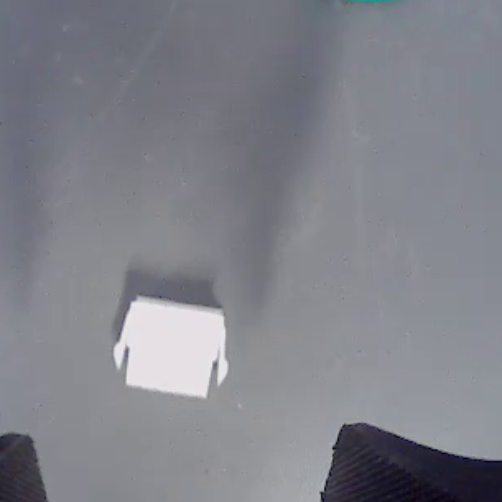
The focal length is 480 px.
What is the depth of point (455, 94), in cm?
13.4
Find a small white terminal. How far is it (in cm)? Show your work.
Location: (173, 343)
Edge pixels: (120, 338), (224, 356)
Apparent size = √((224 − 120)² + (356 − 338)²) = 106 px
True size ≈ 2.9 cm
Depth = focal length × true size ÷ apparent size = 480 × 2.9 ÷ 106 = 13.1 cm
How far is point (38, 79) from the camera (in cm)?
13.4
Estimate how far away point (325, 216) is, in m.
0.131
